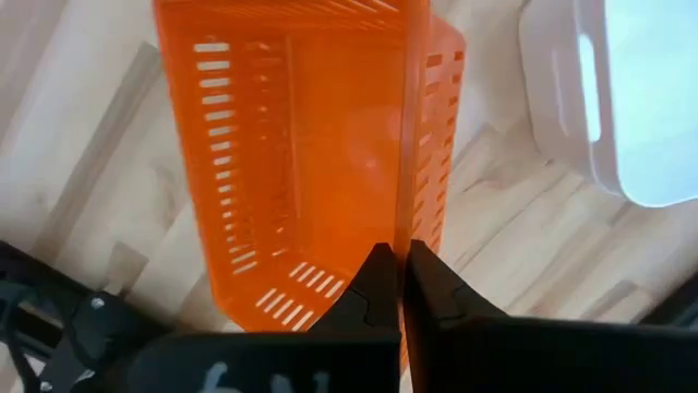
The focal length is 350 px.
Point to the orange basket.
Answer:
(412,218)

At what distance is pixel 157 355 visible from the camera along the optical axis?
0.035 meters

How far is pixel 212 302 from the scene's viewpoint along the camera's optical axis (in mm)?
331

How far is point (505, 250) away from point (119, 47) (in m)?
0.354

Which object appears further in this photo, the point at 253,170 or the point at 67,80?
the point at 67,80

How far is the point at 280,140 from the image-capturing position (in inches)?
7.88

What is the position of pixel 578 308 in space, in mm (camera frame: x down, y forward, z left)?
(106, 336, -218)

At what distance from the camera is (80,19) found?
0.254 meters

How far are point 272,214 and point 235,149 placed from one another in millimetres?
45

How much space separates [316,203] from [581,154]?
0.173 m

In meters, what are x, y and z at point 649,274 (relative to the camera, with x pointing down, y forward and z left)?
(0.071, 0.325, -0.277)

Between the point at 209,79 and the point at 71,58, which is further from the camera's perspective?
the point at 71,58

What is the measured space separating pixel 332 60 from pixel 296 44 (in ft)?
0.076

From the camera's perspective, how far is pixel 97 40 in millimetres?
259

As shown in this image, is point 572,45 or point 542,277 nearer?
point 572,45

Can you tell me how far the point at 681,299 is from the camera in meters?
0.323

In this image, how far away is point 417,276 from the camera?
8.0cm

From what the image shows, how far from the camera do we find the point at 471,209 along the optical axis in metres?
0.304
